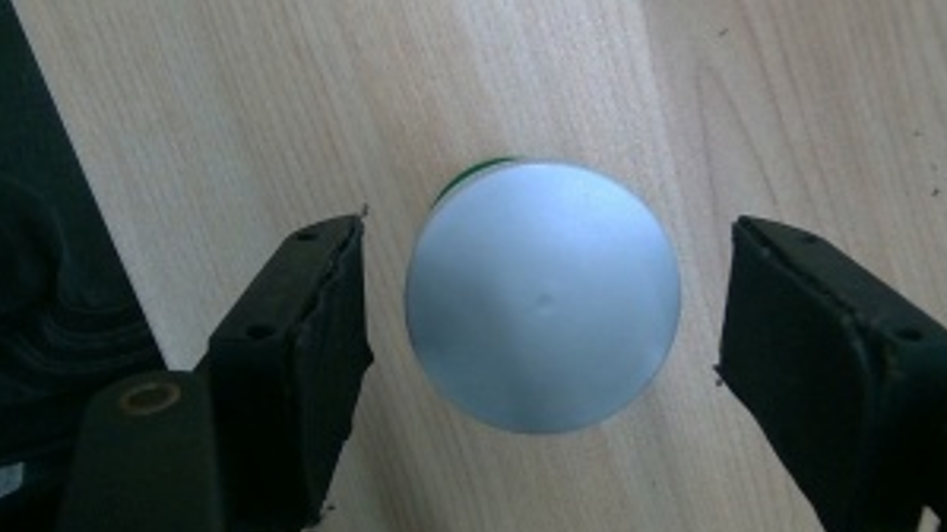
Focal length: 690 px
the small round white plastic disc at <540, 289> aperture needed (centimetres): 3.9
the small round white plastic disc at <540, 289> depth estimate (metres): 0.097
